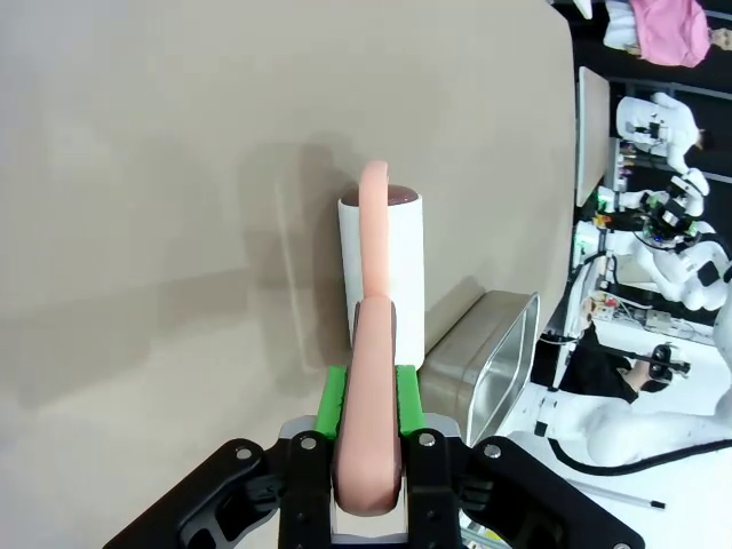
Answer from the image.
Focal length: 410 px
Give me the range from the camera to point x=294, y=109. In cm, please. 18.9
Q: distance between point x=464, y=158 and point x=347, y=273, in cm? 18.4
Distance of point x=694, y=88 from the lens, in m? 2.846
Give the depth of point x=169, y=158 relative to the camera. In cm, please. 14.4
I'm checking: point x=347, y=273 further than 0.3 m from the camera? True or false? false
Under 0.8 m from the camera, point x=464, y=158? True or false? true
